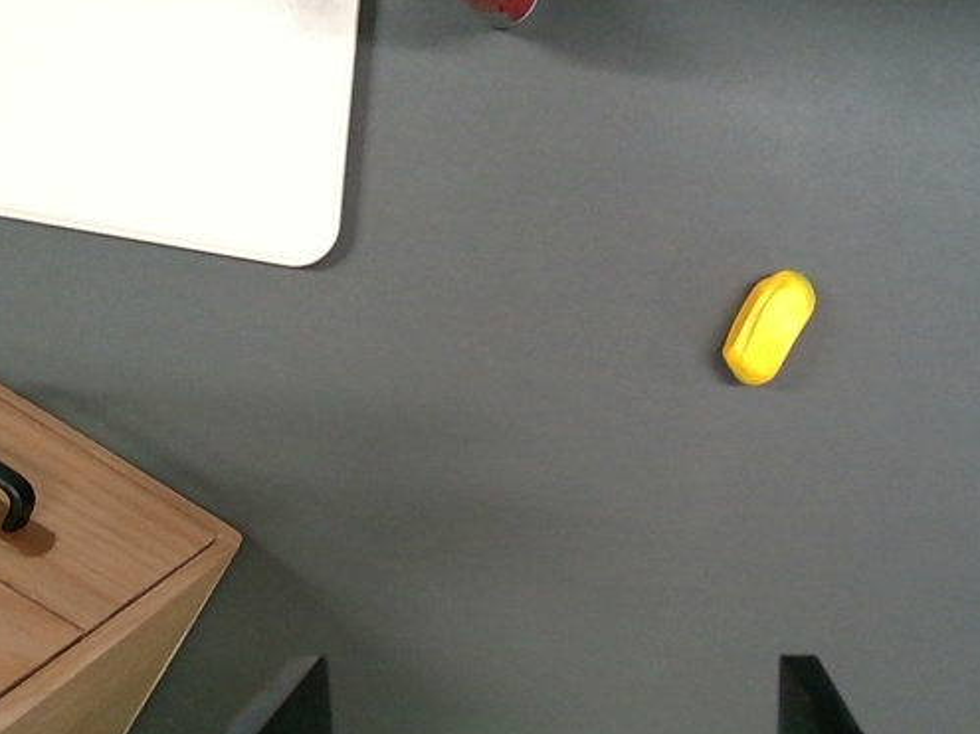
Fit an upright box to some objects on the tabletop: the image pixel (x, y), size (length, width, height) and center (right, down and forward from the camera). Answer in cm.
1. yellow plastic object: [781, 305]; [7.9, 3.9, 4.4]; [18.7, -2.9, 50.9] cm

